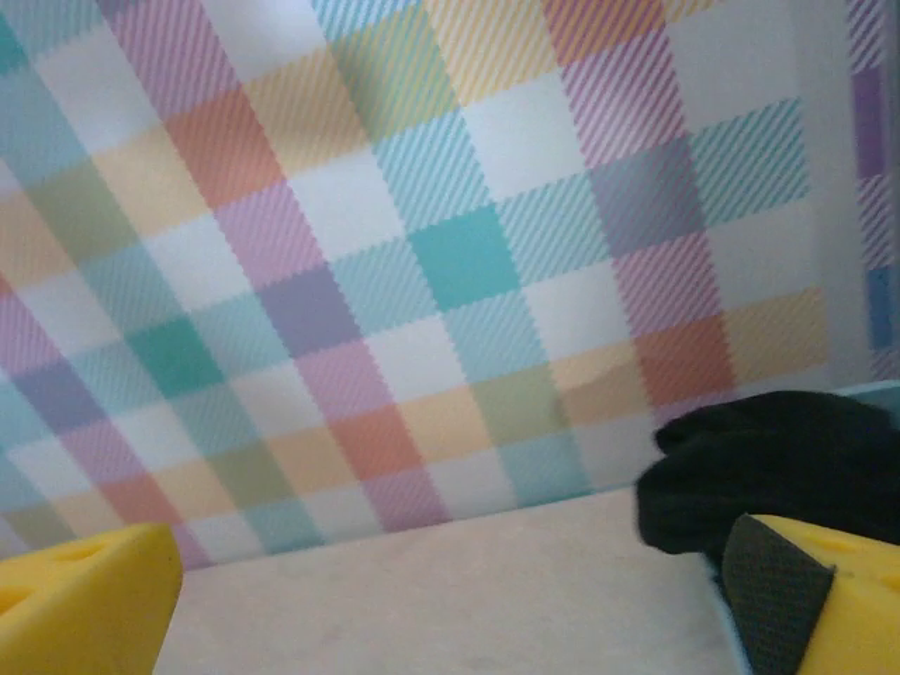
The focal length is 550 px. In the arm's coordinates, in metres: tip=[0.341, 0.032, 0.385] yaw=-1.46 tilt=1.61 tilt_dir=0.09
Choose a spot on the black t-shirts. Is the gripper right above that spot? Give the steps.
Black t-shirts: at (774, 463)
Going straight down, the gripper lands: below the image
Error right in the image ~ 0.176 m
Error up in the image ~ 0.298 m
Image right, in the arm's axes = (cos(yaw), sin(yaw)) = (cos(-1.46), sin(-1.46)) = (0.111, -0.994)
Image up, in the arm's axes = (-sin(yaw), cos(yaw)) = (0.994, 0.111)
Move = error right * image right + error up * image up = 0.176 * (0.111, -0.994) + 0.298 * (0.994, 0.111) = (0.316, -0.142) m
Goal = tip + move = (0.341, 0.032) + (0.316, -0.142) = (0.657, -0.110) m
Length of the move = sqrt(0.316**2 + (-0.142)**2) = 0.346 m
Lined up (within 0.02 m)? 0.346 >= 0.02, so no
